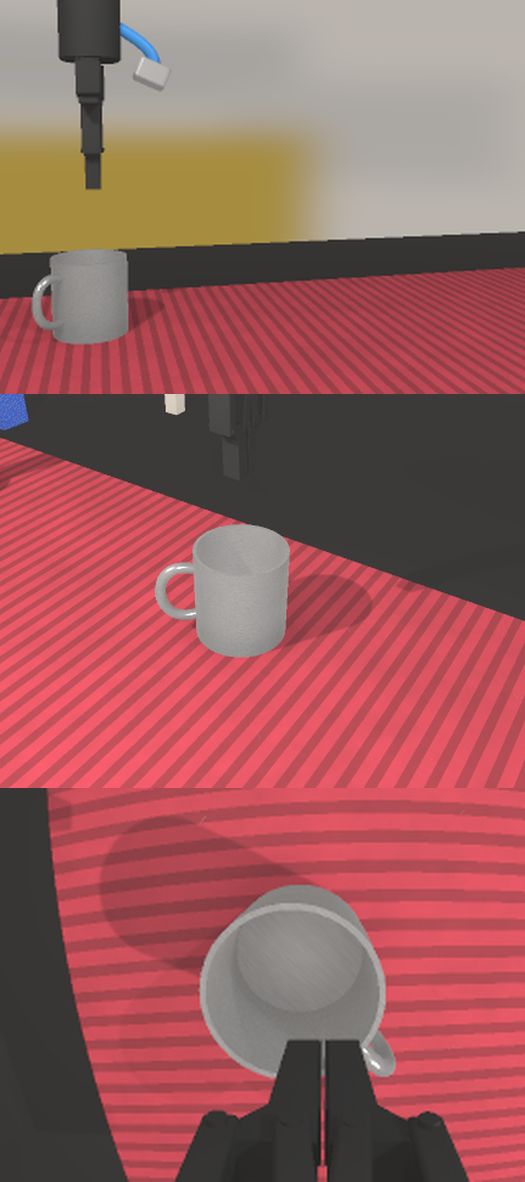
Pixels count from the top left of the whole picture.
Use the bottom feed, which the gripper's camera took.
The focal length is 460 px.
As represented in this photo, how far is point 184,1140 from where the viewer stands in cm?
36.0

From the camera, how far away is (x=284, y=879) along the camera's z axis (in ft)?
0.95

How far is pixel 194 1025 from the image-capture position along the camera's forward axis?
32.7cm

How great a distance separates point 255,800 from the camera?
276 mm

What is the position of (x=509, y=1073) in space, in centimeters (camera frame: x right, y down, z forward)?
(18.8, 6.7, 31.0)

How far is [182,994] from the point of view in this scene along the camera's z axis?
0.32m

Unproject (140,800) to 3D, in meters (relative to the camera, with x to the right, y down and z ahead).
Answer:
(-0.084, -0.121, 0.283)

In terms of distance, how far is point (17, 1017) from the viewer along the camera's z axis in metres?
1.30

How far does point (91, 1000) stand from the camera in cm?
33.1

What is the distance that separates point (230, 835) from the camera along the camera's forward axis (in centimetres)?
28.4

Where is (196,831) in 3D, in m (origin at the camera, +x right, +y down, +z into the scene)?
(-0.044, -0.099, 0.286)

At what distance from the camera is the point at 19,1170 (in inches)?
59.75
